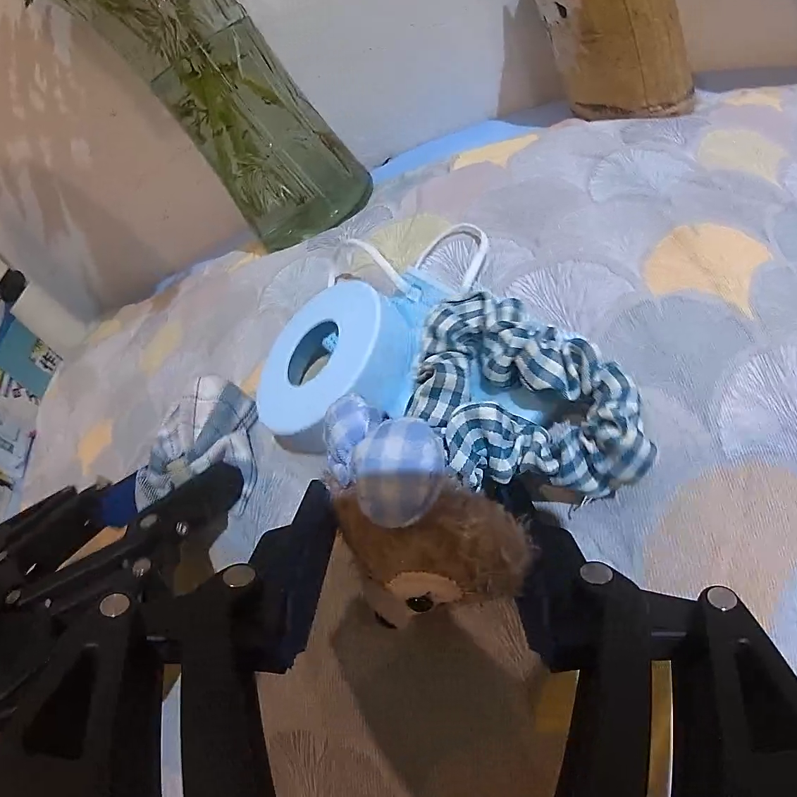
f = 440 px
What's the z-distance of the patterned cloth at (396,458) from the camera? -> I'd estimate 0.097 m.
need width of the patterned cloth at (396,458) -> Looks like 0.023 m.
